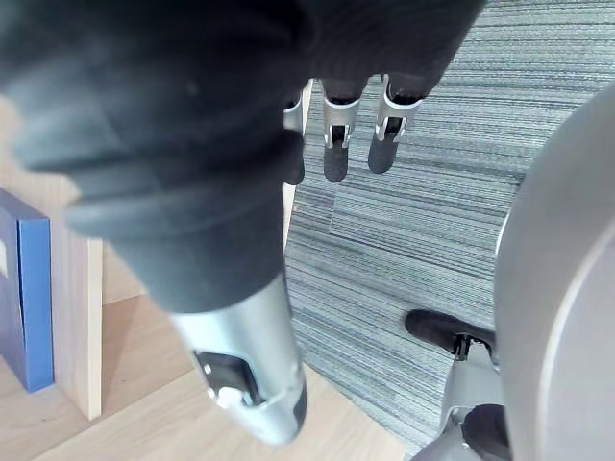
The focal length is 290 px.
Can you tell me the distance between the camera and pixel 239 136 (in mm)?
46

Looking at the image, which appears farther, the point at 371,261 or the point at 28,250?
the point at 371,261

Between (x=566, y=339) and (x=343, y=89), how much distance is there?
120 mm

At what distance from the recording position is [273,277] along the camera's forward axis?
0.063 m

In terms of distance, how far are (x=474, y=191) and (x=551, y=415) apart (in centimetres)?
55.4

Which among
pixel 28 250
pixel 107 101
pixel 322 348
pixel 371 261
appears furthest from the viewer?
pixel 322 348

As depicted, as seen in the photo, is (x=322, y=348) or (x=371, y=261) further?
(x=322, y=348)

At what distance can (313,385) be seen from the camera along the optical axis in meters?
0.696

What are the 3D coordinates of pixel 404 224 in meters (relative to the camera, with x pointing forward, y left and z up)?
(0.634, -0.227, 0.038)

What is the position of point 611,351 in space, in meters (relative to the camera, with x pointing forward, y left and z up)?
(0.080, -0.088, -0.031)

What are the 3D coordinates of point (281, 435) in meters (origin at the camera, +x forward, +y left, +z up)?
(0.073, 0.005, -0.049)

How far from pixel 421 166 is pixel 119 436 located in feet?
2.376

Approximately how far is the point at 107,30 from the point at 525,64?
2.197 feet

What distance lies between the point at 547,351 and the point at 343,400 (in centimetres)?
69.8

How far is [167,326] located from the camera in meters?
0.734

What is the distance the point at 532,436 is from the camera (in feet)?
0.299

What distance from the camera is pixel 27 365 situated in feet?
1.585

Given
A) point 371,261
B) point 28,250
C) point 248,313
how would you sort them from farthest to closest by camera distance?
point 371,261 > point 28,250 > point 248,313

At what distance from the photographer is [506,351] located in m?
0.098

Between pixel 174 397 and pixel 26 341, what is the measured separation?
261 mm

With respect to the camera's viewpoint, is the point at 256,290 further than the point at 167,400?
No

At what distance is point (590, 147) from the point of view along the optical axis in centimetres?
7.8

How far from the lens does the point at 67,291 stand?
17.79 inches
